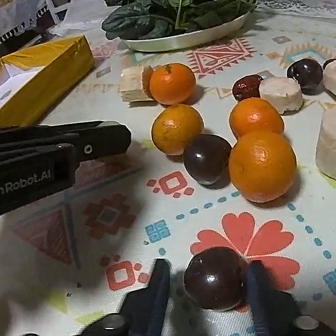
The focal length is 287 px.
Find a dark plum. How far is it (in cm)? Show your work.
Pixel: (216, 278)
Opposite edges: (213, 311), (216, 246)
Span in pixels = sqrt((216 - 213)^2 + (311 - 246)^2) = 65 px
Actual span: about 2.8 cm
Distance = focal length * actual span / span in pixels = 287 * 2.8 / 65 = 12.4 cm
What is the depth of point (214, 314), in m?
0.124
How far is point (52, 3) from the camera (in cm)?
124.3
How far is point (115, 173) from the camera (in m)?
0.191
